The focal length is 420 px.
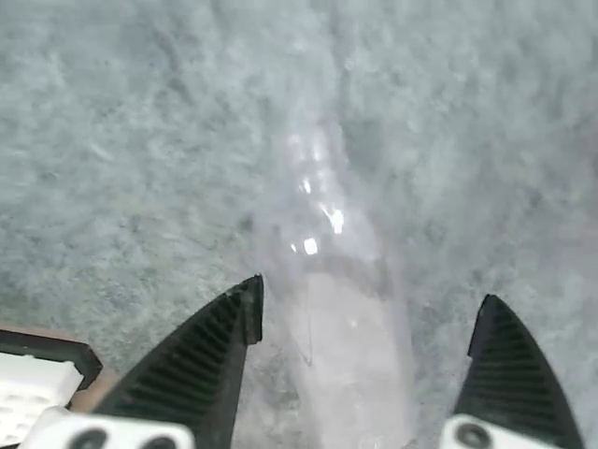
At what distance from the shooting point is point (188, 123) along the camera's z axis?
0.137 m

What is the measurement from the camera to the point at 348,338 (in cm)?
17.1

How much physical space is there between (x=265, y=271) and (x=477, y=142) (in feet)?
0.287

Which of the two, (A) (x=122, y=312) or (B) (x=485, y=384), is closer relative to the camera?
(B) (x=485, y=384)

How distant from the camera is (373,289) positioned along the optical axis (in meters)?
0.163

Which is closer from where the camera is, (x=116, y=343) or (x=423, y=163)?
(x=423, y=163)

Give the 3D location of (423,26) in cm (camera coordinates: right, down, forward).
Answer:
(3.6, -6.1, 13.0)

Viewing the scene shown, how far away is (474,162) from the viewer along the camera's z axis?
145mm

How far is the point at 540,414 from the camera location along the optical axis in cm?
7.9

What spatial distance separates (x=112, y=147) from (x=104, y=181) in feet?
0.040

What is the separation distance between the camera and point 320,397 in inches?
7.07

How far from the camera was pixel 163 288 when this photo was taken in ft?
0.521

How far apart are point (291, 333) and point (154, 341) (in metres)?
0.054

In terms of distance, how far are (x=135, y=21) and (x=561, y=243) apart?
6.45 inches

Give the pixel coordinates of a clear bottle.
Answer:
(329, 271)

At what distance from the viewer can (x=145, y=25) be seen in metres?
0.127

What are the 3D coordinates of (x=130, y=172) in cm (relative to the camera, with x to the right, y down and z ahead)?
(-6.0, -1.8, 14.2)
